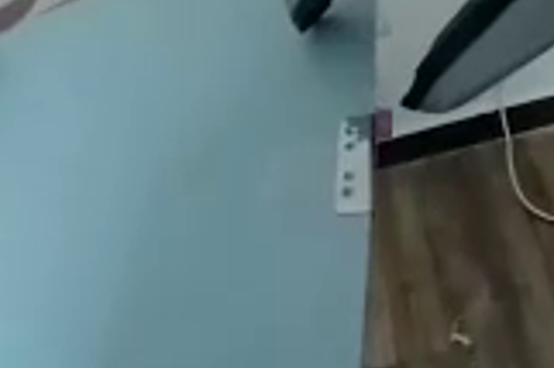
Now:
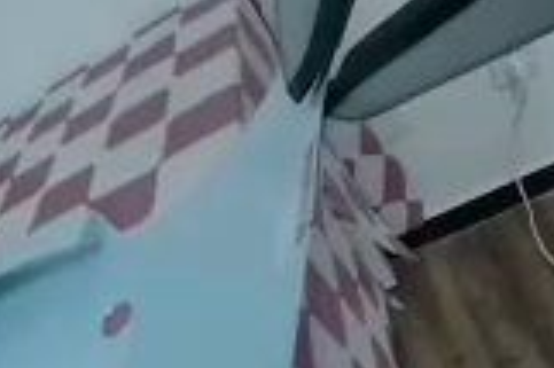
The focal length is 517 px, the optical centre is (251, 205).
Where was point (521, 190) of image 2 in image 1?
[504, 123]
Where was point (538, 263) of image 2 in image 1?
[508, 200]
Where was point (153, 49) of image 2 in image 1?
out of view
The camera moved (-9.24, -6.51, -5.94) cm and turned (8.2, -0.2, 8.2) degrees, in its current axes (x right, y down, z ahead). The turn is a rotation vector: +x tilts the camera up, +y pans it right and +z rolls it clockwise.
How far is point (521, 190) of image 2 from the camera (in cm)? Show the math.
Match in image 1: (504, 123)
Lens distortion: too large to triangulate
Estimated depth ≈ 105.4 cm
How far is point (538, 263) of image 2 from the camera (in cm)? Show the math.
Match in image 1: (508, 200)
Lens distortion: too large to triangulate
Estimated depth ≈ 99.1 cm
